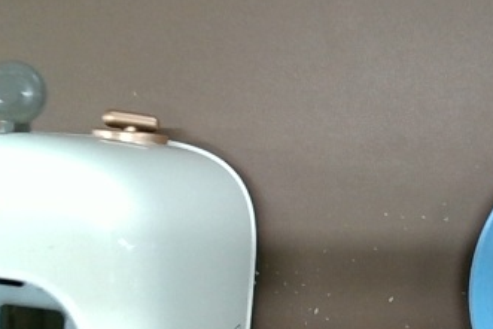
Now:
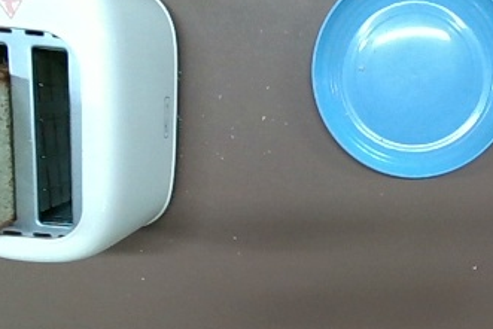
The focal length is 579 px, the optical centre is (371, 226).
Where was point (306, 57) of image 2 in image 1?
[453, 255]
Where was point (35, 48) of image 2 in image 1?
[5, 307]
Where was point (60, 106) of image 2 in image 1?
out of view
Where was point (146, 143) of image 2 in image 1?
out of view
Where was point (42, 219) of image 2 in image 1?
out of view
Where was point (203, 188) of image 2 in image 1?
out of view
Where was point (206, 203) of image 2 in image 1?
out of view
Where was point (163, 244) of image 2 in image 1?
out of view
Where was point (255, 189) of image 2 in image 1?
out of view
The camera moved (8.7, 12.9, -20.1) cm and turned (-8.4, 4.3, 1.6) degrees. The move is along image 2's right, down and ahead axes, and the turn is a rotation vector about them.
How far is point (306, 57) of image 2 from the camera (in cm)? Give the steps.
Match in image 1: (453, 255)
Lens distortion: small
Corrected for the turn = (453, 255) rotated by (8.4, -4.3, -1.6) degrees = (409, 168)
Parallax in y = 168 − 57 = 111 px
Pixels from centre = 168 − 226 = -58 px
Depth = (focal length × move down − pixels from centre × move ahead) / parallax = (579 × 12.9 − (-58) × (-20.1)) / 111 = (7469.1 − 1165.8) / 111 = 6303.3 / 111 = 56.8 cm
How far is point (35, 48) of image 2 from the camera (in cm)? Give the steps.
Match in image 1: (5, 307)
Lens distortion: small
Corrected for the turn = (5, 307) rotated by (8.4, -4.3, -1.6) degrees = (-53, 235)
Parallax in y = 235 − 48 = 187 px
Pixels from centre = 235 − 226 = 9 px
Depth = (focal length × move down − pixels from centre × move ahead) / parallax = (579 × 12.9 − 9 × (-20.1)) / 187 = (7469.1 − (-180.9)) / 187 = 7650 / 187 = 40.9 cm
